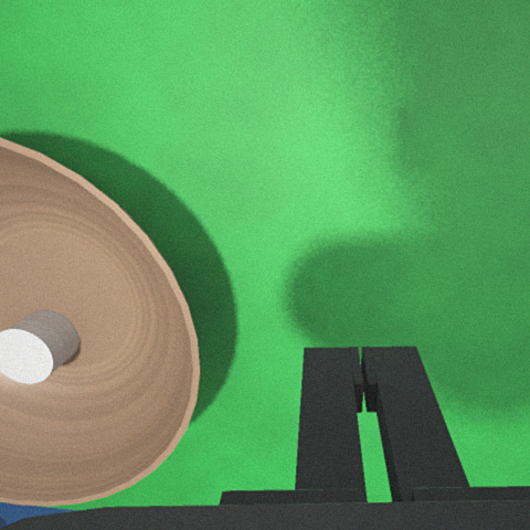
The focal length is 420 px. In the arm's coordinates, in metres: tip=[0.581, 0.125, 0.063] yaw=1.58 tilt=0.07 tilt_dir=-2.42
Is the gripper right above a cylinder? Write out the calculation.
Cylinder: at (34, 346)
Spot straight below the gripper: (350, 248)
Gap right in the image ≈ -0.158 m
Gap up in the image ≈ -0.044 m
Image right, in the arm's axes = (cos(yaw), sin(yaw)) = (cos(1.58), sin(1.58)) = (-0.009, 1.000)
Image up, in the arm's axes = (-sin(yaw), cos(yaw)) = (-1.000, -0.009)
Move = gap right × image right + gap up × image up = -0.158 × (-0.009, 1.000) + (-0.044) × (-1.000, -0.009) = (0.045, -0.158) m
New position = tip + move = (0.581, 0.125) + (0.045, -0.158) = (0.626, -0.033) m
Length of the move = √(0.045² + (-0.158)²) = 0.164 m
Lined up (within 0.02 m)? 0.164 ≥ 0.02, so no
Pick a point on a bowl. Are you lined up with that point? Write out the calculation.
Bowl: at (114, 319)
Spot straight below the gripper: (350, 248)
Gap right in the image ≈ -0.128 m
Gap up in the image ≈ -0.040 m
Image right, in the arm's axes = (cos(yaw), sin(yaw)) = (cos(1.58), sin(1.58)) = (-0.009, 1.000)
Image up, in the arm's axes = (-sin(yaw), cos(yaw)) = (-1.000, -0.009)
Move = gap right × image right + gap up × image up = -0.128 × (-0.009, 1.000) + (-0.040) × (-1.000, -0.009) = (0.041, -0.128) m
New position = tip + move = (0.581, 0.125) + (0.041, -0.128) = (0.622, -0.003) m
Length of the move = √(0.041² + (-0.128)²) = 0.134 m
Lined up (within 0.02 m)? 0.134 ≥ 0.02, so no
